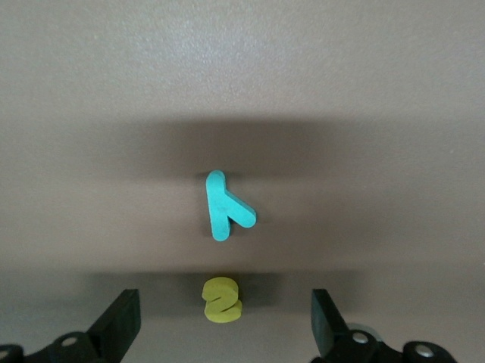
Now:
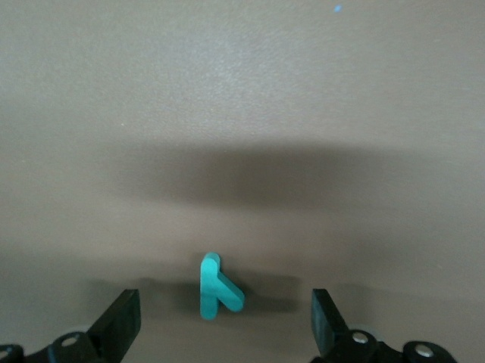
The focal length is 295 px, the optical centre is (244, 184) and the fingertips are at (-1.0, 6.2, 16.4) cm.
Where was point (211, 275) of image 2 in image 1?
[218, 192]
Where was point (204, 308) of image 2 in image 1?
[215, 228]
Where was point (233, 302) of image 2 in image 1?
[245, 217]
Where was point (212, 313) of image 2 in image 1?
[224, 233]
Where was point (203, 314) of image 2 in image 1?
[215, 235]
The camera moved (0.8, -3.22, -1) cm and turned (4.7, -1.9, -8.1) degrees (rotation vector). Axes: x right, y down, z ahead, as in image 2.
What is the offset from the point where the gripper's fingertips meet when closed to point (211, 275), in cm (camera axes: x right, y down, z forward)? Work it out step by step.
In image 1: (218, 192)
Lens distortion: small
With the camera's turn undone = (218, 192) rotated by (-4.7, 1.9, 8.1) degrees = (225, 213)
Parallax in y = 213 - 275 = -62 px
Pixels from centre = 213 - 184 = 29 px
Depth = (focal length * move down - pixels from centre * move ahead) / parallax = (295 * (-3.22) - 29 * (-1)) / (-62) = (-949.9 - (-29)) / (-62) = -920.9 / (-62) = 14.9 cm
Right of the camera = (x - centre x) * depth / focal length = (211 - 244) * 14.9 / 295 = -1.7 cm
Down from the camera = (y - centre y) * depth / focal length = (275 - 184) * 14.9 / 295 = 4.6 cm
Offset = (right, down, depth) - fingertips = (-1.7, 4.6, 14.9) - (-1.0, 6.2, 16.4) = (-0.7, -1.6, -1.5) cm
Would the fingertips close on that exact spot? maybe
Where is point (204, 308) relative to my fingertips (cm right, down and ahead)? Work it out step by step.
In image 1: (215, 228)
Lens distortion: small
With the camera's turn undone = (215, 228) rotated by (-4.7, 1.9, 8.1) degrees = (217, 249)
Parallax in y = 249 - 308 = -59 px
Pixels from centre = 249 - 184 = 65 px
Depth = (focal length * move down - pixels from centre * move ahead) / parallax = (295 * (-3.22) - 65 * (-1)) / (-59) = (-949.9 - (-65)) / (-59) = -884.9 / (-59) = 15.0 cm
Right of the camera = (x - centre x) * depth / focal length = (204 - 244) * 15.0 / 295 = -2.0 cm
Down from the camera = (y - centre y) * depth / focal length = (308 - 184) * 15.0 / 295 = 6.3 cm
Offset = (right, down, depth) - fingertips = (-2.0, 6.3, 15.0) - (-1.0, 6.2, 16.4) = (-1.0, 0.1, -1.4) cm
Would the fingertips close on that exact spot? yes
